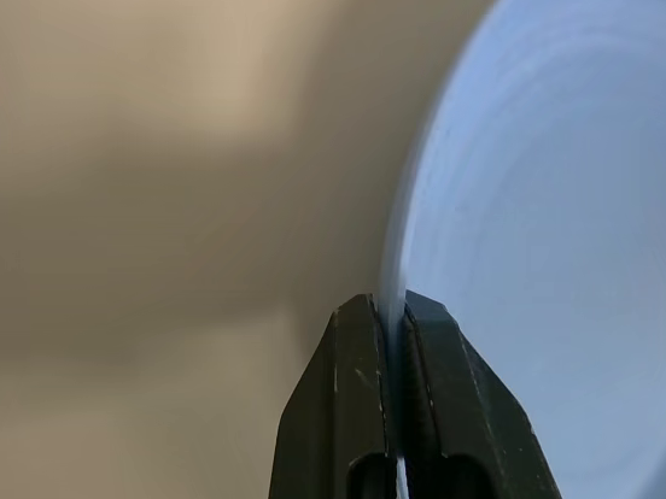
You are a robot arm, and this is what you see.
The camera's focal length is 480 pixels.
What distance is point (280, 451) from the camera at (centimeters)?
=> 6.2 centimeters
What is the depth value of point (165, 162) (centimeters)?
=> 9.6 centimeters
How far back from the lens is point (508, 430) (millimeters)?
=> 64 millimeters
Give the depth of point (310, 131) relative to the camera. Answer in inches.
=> 4.2 inches
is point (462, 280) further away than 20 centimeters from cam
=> no
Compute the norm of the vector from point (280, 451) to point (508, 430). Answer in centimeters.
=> 3.1 centimeters
